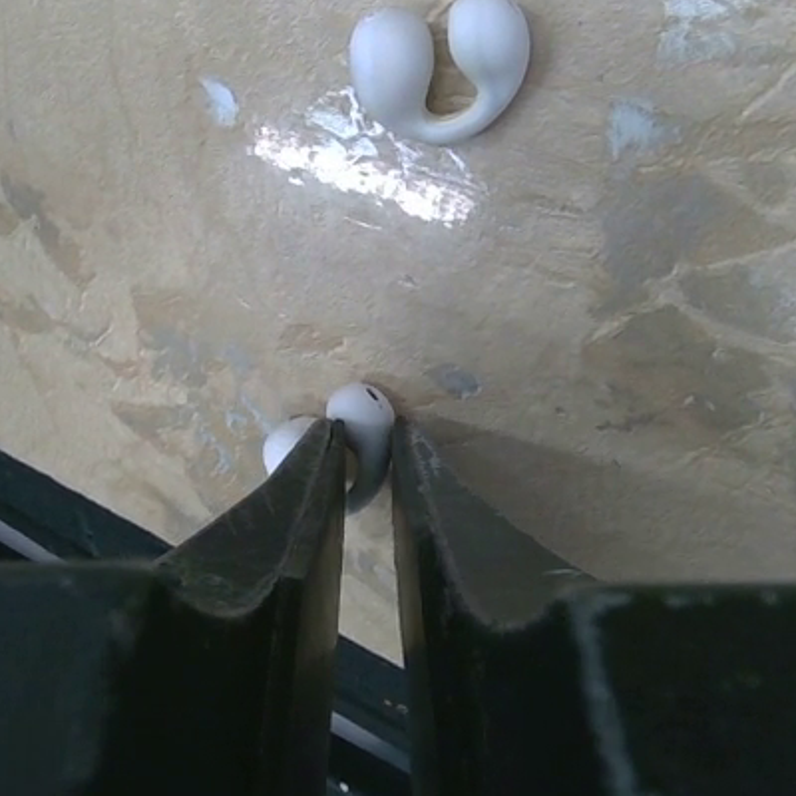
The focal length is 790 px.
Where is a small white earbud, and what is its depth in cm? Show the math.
Position in the image: (488, 36)
Edges: (354, 89), (527, 54)
Apparent size = sqrt((527 - 354)^2 + (89 - 54)^2) = 177 px
Actual size: about 2.7 cm
Depth = focal length * actual size / apparent size = 790 * 2.7 / 177 = 12.1 cm
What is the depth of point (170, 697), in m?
0.04
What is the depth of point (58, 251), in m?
0.18
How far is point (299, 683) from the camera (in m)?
0.07
